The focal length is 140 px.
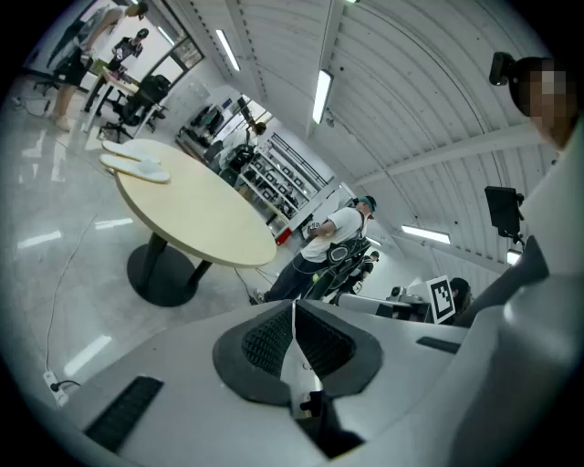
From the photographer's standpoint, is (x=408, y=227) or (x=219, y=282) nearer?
(x=219, y=282)

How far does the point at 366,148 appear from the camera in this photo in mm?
2341

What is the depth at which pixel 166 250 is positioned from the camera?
990 millimetres

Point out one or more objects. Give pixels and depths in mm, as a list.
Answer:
- table (197, 214): 484 mm

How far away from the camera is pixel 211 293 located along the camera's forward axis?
1.106m

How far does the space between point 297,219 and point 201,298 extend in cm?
314.8

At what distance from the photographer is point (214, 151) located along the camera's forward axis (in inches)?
81.61

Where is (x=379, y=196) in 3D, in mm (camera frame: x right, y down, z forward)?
(2448, -1066, 3490)

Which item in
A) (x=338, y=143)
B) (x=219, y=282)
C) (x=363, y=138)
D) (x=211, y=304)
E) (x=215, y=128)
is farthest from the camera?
(x=215, y=128)

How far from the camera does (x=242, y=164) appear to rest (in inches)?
76.09

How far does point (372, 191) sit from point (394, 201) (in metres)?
0.760

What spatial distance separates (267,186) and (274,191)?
0.229m

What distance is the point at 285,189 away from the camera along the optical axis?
12.011ft

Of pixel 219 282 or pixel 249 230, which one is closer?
pixel 249 230

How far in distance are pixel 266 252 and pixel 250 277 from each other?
3.901 feet

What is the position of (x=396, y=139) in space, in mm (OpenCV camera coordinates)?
(1640, -1508, 1627)

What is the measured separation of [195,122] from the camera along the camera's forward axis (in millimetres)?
3616

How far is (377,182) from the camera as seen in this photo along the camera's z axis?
3.062 m
